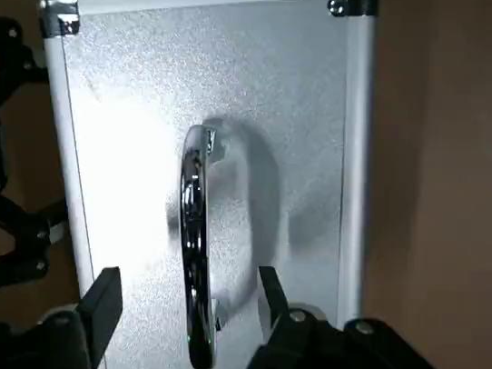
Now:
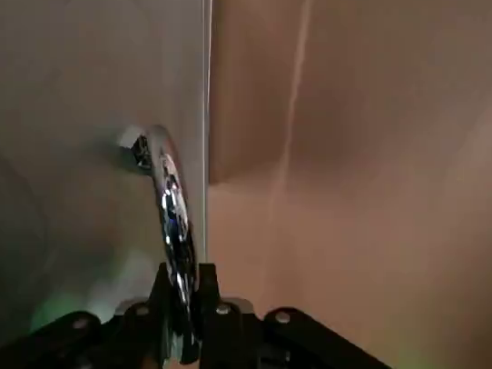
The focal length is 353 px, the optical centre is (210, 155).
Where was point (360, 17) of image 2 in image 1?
[465, 70]
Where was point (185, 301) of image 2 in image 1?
moved
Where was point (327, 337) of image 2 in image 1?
on the gripper
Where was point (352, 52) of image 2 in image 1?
[462, 102]
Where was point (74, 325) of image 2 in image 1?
on the gripper
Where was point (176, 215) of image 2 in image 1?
moved
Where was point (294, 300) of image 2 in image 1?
out of view
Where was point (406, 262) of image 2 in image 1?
out of view
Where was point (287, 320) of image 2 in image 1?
on the gripper
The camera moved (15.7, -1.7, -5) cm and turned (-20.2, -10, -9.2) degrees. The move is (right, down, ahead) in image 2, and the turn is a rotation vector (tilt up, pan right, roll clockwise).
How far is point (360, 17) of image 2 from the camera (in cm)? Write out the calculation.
Same point in image 1: (465, 70)
Lens distortion: small
Corrected for the turn = (465, 70) rotated by (20.2, 10, 9.2) degrees = (656, -45)
Shift in x = 656 - 360 = 296 px
Pixels from centre = 656 - 210 = 446 px
Depth = (focal length * move right - pixels from centre * move ahead) / shift = (353 * 15.7 - 446 * (-5)) / 296 = (5542.1 - (-2230)) / 296 = 7772.1 / 296 = 26.3 cm
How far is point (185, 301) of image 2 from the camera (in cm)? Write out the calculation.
Same point in image 1: it moved, so can't triangulate
Estimated depth: about 12.6 cm
